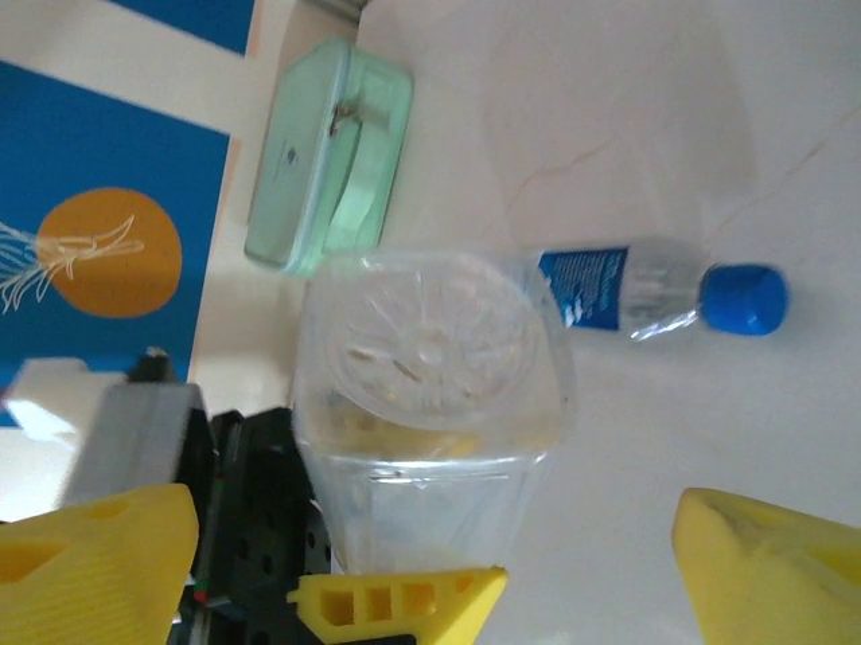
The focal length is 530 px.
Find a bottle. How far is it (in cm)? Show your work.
Pixel: (643, 289)
Edges: (553, 293), (784, 283)
Size in the image = √((784 - 553)² + (293 - 283)²) = 231 px
Actual size ≈ 10.3 cm
Distance = focal length · actual size / size in the image = 530 · 10.3 / 231 = 23.6 cm
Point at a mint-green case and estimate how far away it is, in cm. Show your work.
Pixel: (339, 117)
Edges: (302, 274), (354, 49)
Size in the image = √((354 - 302)² + (274 - 49)²) = 231 px
Actual size ≈ 23.3 cm
Distance = focal length · actual size / size in the image = 530 · 23.3 / 231 = 53.5 cm
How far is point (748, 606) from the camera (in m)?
0.074
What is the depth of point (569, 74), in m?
0.373
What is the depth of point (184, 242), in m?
0.694
